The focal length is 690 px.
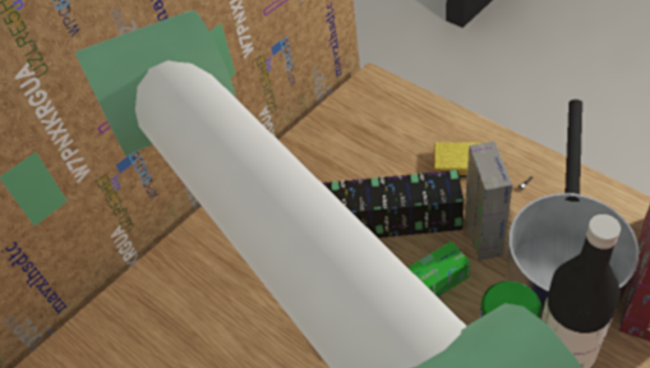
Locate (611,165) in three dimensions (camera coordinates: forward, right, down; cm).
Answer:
(185.7, 79.7, -5.1)

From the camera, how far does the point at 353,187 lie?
1030 millimetres

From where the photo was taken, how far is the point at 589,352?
0.791m

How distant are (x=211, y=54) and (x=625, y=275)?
684 mm

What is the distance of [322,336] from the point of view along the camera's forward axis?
34.2 cm

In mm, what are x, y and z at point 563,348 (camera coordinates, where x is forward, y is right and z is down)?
(286, 101, 70)

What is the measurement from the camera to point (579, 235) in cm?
100.1

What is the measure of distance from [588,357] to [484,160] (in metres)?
0.281

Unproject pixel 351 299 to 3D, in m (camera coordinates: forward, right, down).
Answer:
(0.334, 0.013, 0.056)

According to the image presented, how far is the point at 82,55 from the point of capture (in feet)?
1.650

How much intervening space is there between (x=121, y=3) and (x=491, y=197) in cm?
52.8

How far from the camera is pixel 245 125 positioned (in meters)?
0.443

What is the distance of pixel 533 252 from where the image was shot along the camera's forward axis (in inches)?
39.31

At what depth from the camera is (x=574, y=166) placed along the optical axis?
3.170ft

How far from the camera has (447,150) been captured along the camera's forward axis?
112.0 centimetres
